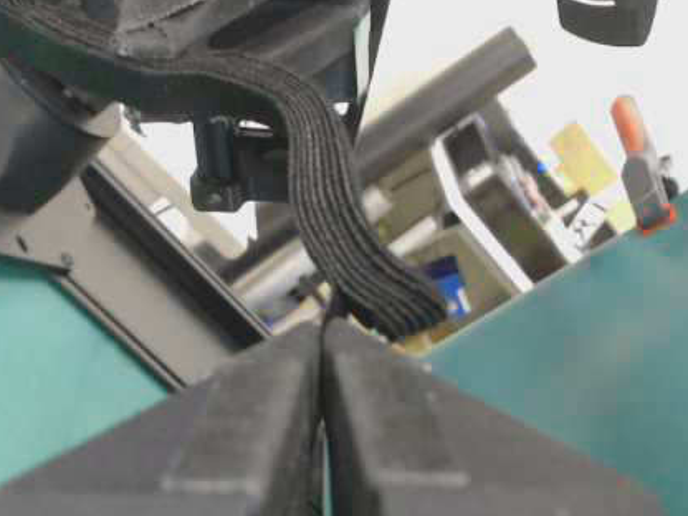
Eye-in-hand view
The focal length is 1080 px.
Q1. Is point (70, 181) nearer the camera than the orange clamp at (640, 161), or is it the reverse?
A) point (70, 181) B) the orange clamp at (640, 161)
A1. A) point (70, 181)

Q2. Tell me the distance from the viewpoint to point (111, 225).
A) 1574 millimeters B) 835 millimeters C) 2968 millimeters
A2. B) 835 millimeters

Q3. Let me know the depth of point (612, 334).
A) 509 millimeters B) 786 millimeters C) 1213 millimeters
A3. B) 786 millimeters

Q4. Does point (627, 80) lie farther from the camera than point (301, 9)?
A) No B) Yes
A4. B) Yes

